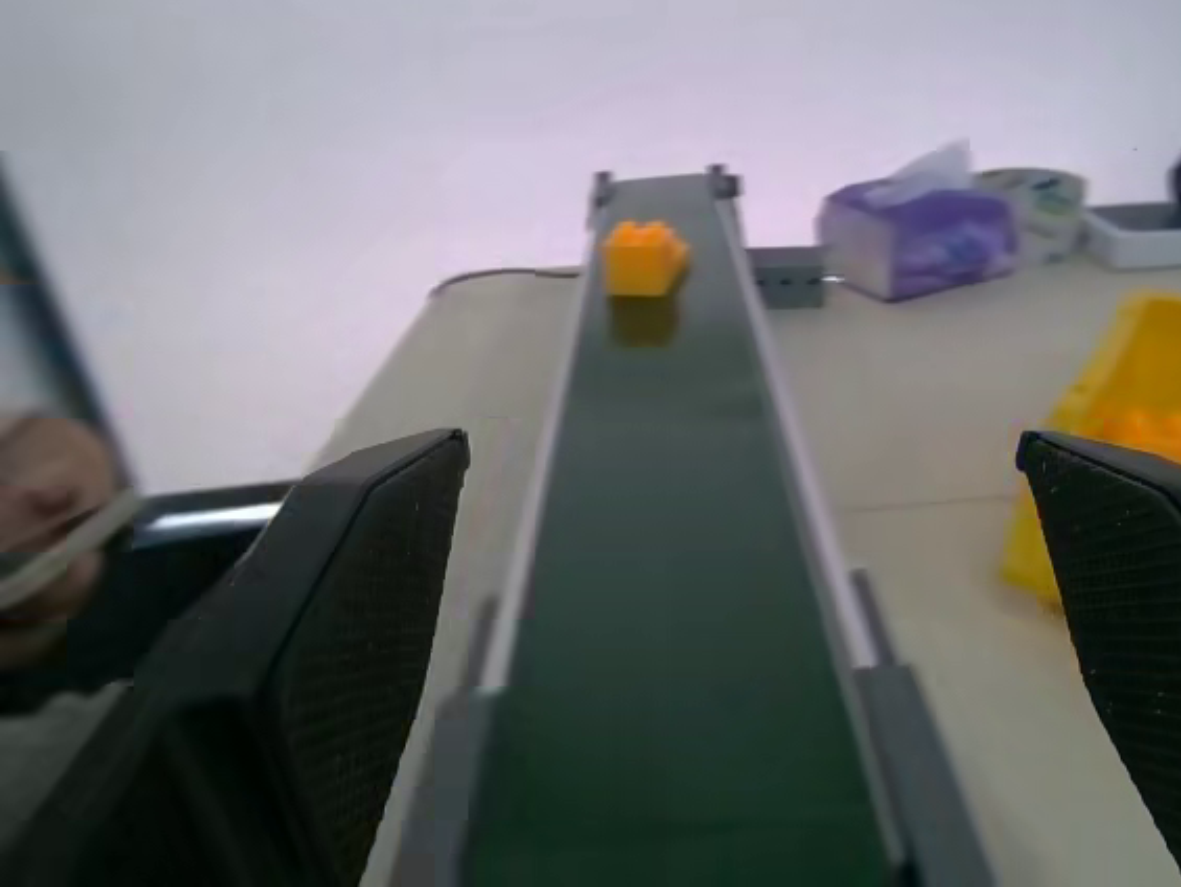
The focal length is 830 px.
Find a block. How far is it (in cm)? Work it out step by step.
Position in the image: (642, 254)
Endpoints: (605, 259), (686, 259)
Apparent span = 686 − 605 = 81 px
Physical span ≈ 4.6 cm
Distance from the camera = focal length × physical span / apparent span = 830 × 4.6 / 81 = 47.1 cm
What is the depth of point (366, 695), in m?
0.072
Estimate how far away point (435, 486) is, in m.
0.095
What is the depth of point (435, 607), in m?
0.092
